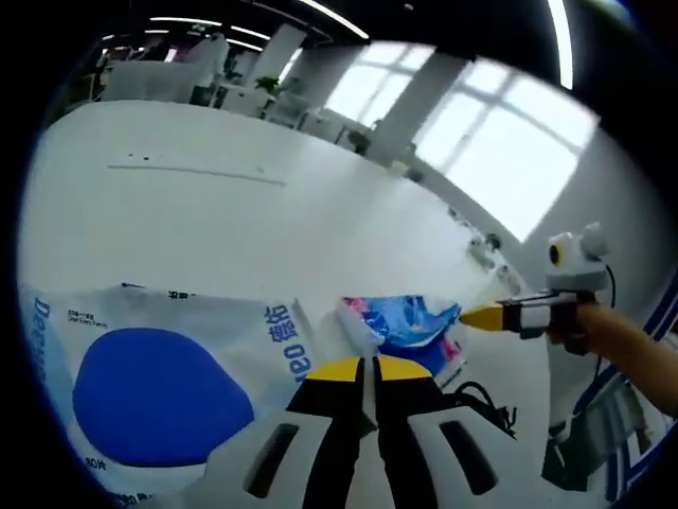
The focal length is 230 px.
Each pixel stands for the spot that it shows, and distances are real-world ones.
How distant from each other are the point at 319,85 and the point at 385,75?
1.56 meters

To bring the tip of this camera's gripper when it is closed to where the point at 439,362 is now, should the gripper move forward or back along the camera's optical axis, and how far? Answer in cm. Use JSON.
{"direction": "forward", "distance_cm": 6.4}

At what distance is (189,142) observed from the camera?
269 mm

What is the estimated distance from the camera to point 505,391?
216 millimetres

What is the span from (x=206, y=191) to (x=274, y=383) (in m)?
0.22

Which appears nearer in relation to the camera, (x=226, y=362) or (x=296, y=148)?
(x=226, y=362)

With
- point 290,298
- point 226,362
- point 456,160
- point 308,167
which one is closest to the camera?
point 226,362

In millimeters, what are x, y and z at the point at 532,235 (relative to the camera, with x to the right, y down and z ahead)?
(1580, -229, 1613)

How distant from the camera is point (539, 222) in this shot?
1555 mm

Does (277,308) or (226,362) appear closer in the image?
(226,362)

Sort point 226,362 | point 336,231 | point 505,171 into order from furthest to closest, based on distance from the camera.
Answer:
point 505,171 → point 336,231 → point 226,362

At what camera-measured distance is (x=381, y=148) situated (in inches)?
48.50

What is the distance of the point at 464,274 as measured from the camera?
1.549ft

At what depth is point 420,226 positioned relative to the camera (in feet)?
1.84

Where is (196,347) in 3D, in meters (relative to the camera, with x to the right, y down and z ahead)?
(-0.089, 0.047, 0.092)

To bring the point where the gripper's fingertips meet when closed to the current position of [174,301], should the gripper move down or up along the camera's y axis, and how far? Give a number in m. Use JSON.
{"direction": "up", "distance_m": 0.027}

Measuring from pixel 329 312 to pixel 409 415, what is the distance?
0.13 m

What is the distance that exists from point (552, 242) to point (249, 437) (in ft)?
0.99

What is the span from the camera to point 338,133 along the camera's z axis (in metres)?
2.80

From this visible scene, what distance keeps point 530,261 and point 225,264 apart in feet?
7.29

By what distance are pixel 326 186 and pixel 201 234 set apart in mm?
294

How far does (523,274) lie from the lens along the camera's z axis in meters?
1.67

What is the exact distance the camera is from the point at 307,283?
0.641ft

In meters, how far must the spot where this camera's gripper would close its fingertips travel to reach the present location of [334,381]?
0.04

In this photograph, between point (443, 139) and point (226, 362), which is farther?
point (443, 139)

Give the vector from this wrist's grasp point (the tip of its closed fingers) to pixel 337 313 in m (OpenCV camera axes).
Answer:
(-0.016, -0.006, 0.061)

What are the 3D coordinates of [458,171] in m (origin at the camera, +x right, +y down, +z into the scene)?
(1.044, -0.953, 2.099)
